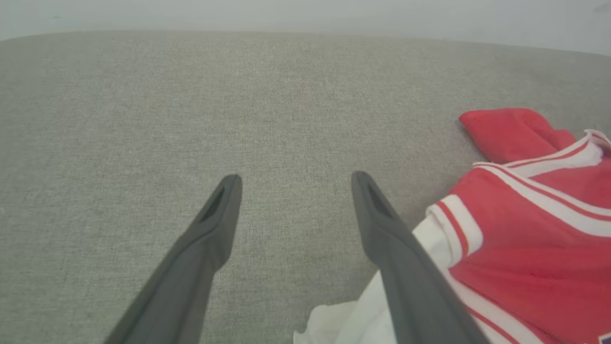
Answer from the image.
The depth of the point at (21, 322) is 6 in.
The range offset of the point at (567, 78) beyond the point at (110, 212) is 7 in.
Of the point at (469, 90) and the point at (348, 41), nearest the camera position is the point at (469, 90).
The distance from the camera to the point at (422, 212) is 8 in.
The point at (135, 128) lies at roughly 9 in from the camera.
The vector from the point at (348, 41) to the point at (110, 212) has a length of 13 in.
